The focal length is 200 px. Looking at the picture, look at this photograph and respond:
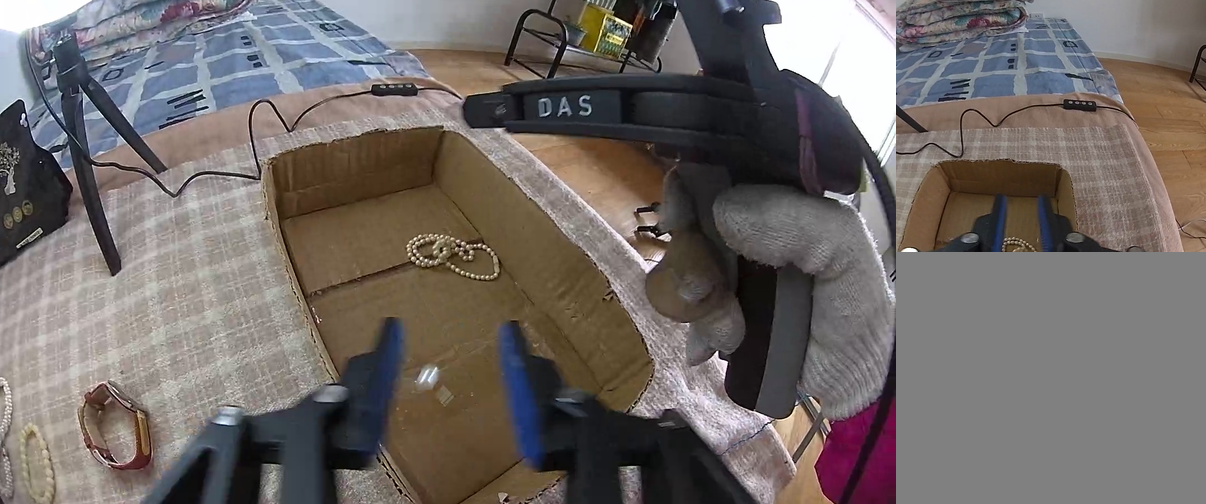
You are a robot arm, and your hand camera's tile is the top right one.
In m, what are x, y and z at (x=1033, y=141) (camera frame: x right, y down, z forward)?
(-0.029, 0.025, 0.337)

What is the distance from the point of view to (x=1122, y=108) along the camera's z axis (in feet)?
1.42

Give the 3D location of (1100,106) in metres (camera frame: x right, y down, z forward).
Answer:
(0.106, -0.043, 0.422)

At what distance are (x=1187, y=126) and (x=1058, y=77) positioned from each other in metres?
0.86

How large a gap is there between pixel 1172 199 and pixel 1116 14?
126.0 cm

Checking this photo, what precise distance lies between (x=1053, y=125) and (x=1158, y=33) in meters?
1.52

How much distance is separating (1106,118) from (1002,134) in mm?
205

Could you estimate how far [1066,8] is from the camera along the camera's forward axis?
4.068 ft

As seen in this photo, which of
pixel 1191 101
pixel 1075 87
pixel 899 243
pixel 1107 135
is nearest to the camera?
pixel 899 243

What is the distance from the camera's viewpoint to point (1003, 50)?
0.72m

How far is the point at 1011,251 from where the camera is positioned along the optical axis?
0.19 metres

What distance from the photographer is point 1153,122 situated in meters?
0.94

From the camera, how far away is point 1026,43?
0.78m

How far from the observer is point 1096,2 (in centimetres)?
121.4

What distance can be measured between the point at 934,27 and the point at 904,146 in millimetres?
764

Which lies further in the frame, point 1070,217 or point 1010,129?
point 1010,129

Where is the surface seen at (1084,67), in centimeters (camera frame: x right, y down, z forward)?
(10.9, -18.7, 62.2)

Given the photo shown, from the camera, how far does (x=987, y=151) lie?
317mm

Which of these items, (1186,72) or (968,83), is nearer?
(968,83)

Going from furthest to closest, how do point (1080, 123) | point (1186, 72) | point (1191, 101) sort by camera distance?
point (1186, 72), point (1191, 101), point (1080, 123)

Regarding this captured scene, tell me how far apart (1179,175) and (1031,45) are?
2.622 ft

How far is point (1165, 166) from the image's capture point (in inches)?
28.87

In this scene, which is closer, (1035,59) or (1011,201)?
(1011,201)
